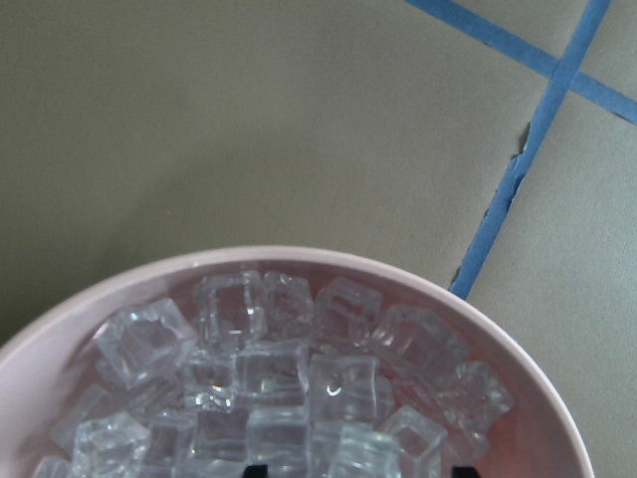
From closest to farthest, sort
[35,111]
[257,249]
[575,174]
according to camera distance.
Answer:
[257,249] < [35,111] < [575,174]

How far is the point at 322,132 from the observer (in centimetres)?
21.6

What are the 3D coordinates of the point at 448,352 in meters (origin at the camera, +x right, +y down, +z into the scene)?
(0.045, 0.040, 0.159)

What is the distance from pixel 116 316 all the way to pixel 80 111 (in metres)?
0.105

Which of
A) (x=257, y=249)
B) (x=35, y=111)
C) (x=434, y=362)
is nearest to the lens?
(x=257, y=249)

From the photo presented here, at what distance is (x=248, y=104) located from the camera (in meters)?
0.212

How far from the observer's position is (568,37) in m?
0.220

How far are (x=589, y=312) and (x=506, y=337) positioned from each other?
0.450ft

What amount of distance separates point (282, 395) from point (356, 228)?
0.088 m

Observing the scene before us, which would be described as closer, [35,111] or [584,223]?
[35,111]

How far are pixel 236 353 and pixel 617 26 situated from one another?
233 mm

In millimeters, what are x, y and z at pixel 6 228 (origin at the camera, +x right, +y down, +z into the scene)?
(-142, -4, 208)

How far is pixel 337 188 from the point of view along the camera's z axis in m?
0.218

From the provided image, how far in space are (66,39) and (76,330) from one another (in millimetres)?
136

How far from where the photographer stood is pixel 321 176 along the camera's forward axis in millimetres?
217

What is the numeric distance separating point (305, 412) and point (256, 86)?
0.142m

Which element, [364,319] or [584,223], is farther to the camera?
[584,223]

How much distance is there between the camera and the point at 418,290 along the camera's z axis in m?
0.126

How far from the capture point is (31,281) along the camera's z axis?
8.33 inches

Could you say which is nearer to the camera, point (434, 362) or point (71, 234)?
point (434, 362)

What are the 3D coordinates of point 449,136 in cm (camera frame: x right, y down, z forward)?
(6.2, -4.8, 22.0)

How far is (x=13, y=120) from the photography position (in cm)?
20.4

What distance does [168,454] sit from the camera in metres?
0.165
